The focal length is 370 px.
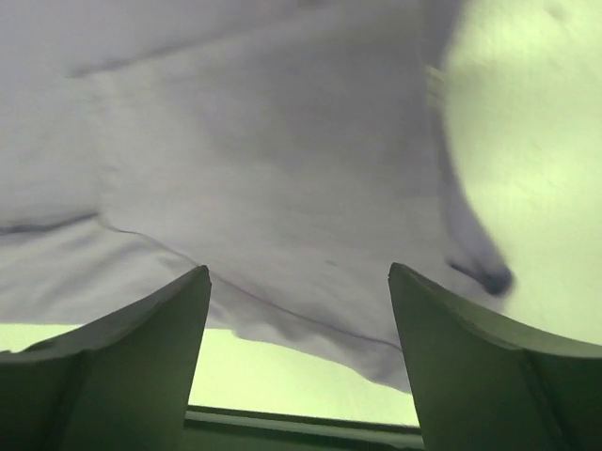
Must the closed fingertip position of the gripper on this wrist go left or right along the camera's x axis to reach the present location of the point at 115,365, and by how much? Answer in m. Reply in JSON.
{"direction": "left", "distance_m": 0.037}

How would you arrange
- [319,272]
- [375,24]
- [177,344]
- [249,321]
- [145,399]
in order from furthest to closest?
[249,321] > [319,272] > [375,24] > [177,344] > [145,399]

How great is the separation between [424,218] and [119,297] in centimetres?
24.7

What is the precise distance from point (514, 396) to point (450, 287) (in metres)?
0.16

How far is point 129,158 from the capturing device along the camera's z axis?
0.23m

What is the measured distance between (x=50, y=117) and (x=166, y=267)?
4.81 inches

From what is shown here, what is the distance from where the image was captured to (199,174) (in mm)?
220

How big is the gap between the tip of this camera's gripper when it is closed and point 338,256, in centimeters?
7.5

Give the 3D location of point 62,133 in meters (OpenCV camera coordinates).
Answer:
(-0.158, -0.062, 0.235)

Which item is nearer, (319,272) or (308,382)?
(319,272)

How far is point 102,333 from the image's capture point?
8.2 cm

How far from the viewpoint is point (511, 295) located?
0.667 feet

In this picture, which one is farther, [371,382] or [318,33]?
[371,382]

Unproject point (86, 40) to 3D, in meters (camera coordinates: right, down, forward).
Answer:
(-0.120, -0.104, 0.199)

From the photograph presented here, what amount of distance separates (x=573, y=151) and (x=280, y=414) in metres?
0.29

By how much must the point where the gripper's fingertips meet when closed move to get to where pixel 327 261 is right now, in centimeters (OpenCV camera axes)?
(1.6, 0.2, 7.6)

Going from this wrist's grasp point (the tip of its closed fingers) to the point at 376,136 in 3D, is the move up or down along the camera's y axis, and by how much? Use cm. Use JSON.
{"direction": "up", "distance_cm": 6.4}

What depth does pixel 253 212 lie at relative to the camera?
223 mm

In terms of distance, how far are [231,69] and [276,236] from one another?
3.80 inches

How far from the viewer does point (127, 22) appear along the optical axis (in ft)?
0.62

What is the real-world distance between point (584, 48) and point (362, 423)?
28.9cm

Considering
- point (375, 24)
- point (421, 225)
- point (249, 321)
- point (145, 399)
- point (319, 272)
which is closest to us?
point (145, 399)

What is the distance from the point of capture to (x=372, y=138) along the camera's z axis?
0.18m

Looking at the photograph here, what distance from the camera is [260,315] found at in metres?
0.26

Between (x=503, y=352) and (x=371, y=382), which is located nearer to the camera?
(x=503, y=352)

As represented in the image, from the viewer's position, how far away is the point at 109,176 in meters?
0.24

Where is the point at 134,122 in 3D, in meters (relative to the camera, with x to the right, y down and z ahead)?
(-0.100, -0.064, 0.215)
